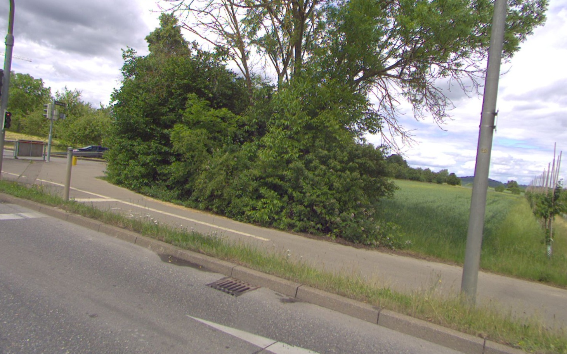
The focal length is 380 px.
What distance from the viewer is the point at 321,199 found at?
437 inches

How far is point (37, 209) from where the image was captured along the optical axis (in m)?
7.80

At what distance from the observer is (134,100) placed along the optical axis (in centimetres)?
1547

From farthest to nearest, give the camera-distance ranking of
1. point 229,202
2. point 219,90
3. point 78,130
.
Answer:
point 78,130 > point 219,90 > point 229,202

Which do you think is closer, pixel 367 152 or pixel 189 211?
pixel 367 152

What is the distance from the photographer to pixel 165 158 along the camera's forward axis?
46.5 feet

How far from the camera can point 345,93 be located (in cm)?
1243

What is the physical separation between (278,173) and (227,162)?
1653 mm

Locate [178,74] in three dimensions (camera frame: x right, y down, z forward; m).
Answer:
(-3.99, -3.76, 14.46)

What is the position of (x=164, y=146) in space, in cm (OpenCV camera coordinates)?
(-449, -109, 1437)

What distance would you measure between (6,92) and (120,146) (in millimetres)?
5038

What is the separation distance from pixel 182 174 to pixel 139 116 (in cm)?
380

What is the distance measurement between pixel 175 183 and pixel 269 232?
16.9 feet

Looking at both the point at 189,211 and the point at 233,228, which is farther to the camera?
the point at 189,211

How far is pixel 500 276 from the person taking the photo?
958 cm

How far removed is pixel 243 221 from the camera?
11.6m

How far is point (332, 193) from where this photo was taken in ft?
36.8

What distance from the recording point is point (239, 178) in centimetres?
1217

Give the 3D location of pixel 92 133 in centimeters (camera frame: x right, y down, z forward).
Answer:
(-2362, -514, 4708)

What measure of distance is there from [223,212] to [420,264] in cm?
608

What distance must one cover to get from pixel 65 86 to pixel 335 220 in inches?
2038

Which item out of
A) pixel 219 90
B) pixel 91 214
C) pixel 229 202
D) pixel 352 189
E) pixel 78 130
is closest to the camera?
pixel 91 214

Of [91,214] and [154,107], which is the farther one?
[154,107]
